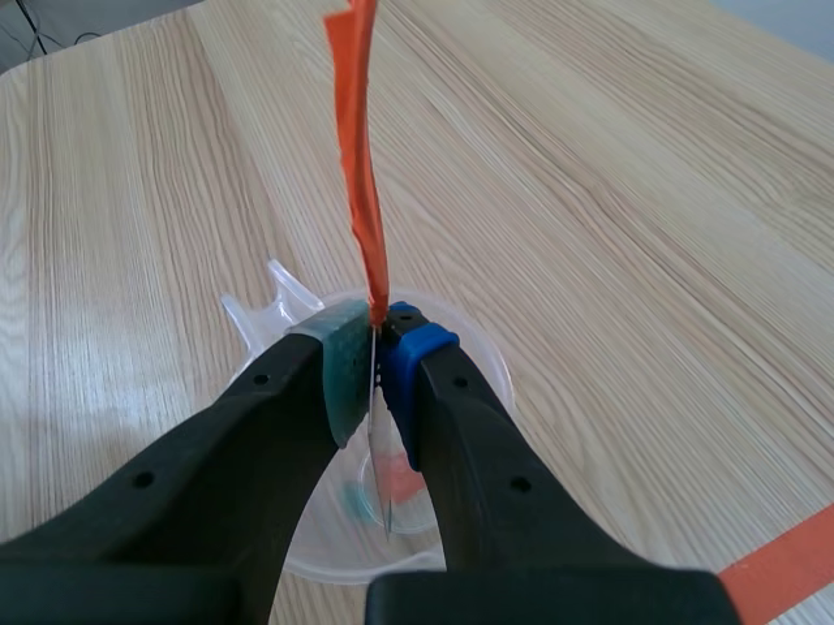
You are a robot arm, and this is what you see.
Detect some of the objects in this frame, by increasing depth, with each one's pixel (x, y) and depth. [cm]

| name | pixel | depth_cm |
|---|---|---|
| red tape strip | [785, 572] | 19.6 |
| clear plastic pitcher | [340, 537] | 22.4 |

